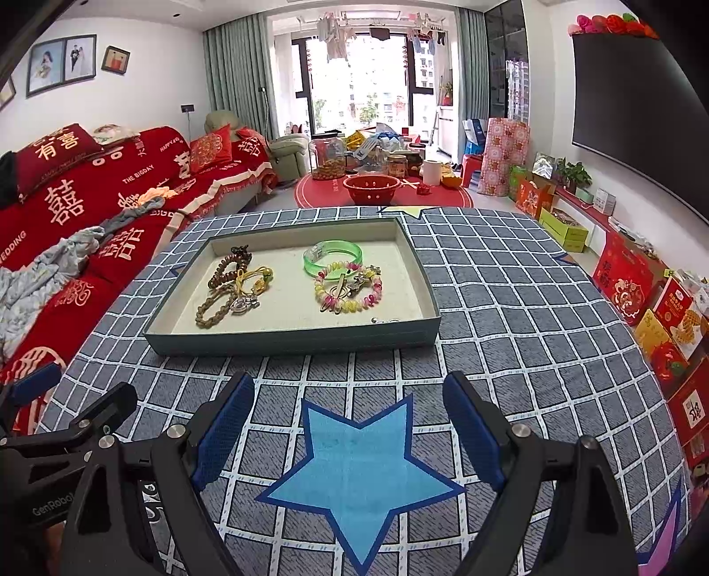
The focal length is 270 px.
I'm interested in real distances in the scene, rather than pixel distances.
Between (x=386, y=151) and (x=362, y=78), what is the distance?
12.135ft

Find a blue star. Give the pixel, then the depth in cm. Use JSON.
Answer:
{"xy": [358, 478], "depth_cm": 15.4}

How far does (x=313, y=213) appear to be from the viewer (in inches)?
19.71

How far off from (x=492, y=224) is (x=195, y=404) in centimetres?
51.0

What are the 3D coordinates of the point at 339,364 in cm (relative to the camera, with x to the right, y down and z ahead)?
(-0.6, 5.3, 23.0)

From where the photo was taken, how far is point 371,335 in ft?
0.73

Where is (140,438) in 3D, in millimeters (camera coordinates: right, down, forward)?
(-184, 121, 168)

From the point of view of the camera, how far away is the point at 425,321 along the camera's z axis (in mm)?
216

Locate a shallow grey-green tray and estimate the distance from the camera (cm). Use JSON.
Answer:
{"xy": [292, 342], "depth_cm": 22.5}

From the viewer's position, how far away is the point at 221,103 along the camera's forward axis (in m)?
2.44

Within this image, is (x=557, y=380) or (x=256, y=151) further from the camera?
(x=256, y=151)

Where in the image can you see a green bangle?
[332,256]

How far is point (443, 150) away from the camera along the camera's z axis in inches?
143.34

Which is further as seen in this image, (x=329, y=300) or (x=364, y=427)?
(x=329, y=300)

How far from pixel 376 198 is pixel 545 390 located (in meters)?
0.71

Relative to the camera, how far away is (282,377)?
8.78 inches

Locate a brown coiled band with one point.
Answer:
[228,270]

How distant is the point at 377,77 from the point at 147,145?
3787 mm

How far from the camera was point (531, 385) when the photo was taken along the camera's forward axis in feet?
0.62

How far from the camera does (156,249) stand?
901 mm

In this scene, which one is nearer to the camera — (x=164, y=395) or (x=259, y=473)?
(x=259, y=473)

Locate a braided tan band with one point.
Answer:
(212, 305)

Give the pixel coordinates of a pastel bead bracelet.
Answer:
(348, 288)
